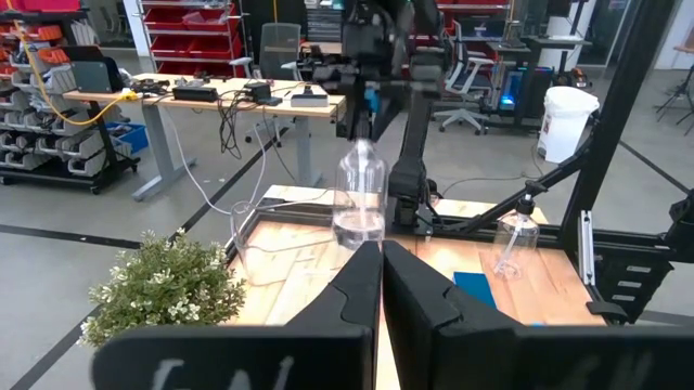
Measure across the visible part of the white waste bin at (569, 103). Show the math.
True size ≈ 65.1 cm
Edge pixels: (543, 157), (578, 89)
Apparent size = sqrt((578 - 543)^2 + (157 - 89)^2) = 76 px
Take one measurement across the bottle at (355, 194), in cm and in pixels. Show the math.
True size ≈ 6.8 cm
Edge pixels: (335, 193), (386, 196)
Apparent size = sqrt((386 - 335)^2 + (196 - 193)^2) = 51 px
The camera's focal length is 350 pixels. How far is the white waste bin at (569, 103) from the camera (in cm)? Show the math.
Distance = focal length * true size / apparent size = 350 * 65.1 / 76 = 299.8 cm
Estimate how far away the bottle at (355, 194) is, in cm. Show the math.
Distance = focal length * true size / apparent size = 350 * 6.8 / 51 = 46.7 cm
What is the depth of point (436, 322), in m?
0.06
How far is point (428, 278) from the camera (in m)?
0.08
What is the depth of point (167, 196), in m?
2.69
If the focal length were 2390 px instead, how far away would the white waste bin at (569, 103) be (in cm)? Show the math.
Distance = focal length * true size / apparent size = 2390 * 65.1 / 76 = 2047.2 cm
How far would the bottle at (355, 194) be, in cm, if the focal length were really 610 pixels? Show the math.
Distance = focal length * true size / apparent size = 610 * 6.8 / 51 = 81.3 cm
